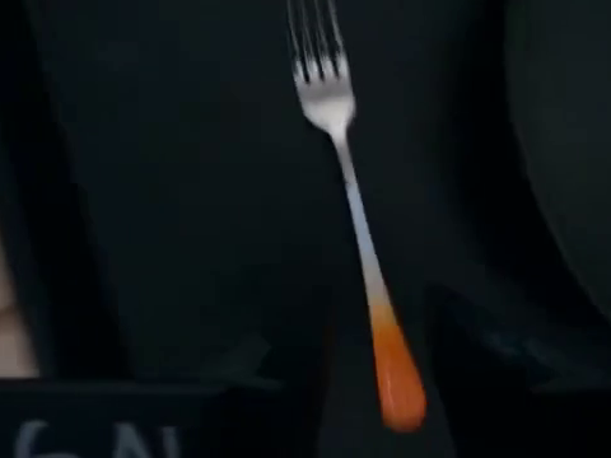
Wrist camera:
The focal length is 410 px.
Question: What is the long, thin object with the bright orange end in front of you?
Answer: It is a metal fork with an orange handle end.

Question: In terms of distance from the camera, does the spot at (x=111, y=409) exceed the fork at (x=349, y=192)?
Answer: No.

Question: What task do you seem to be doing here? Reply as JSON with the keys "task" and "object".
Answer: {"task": "reaching toward an item of cutlery, probably to pick it up", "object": "fork"}

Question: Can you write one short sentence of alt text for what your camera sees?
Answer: A fork with an orange-tipped handle lies on a dark surface, with dark, blurry shapes around it.

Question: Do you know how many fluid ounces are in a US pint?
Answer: 16 fluid ounces

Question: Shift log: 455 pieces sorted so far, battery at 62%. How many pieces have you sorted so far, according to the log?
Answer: 455 pieces

Question: Guess how far the spot at (x=437, y=428) is from the lens. Round it. Don't use digits.
Answer: Seventeen centimetres.

Question: How far away does the spot at (x=127, y=145) sit from the point where this was shot? Round it. Don't use digits.
Answer: Seventeen centimetres.

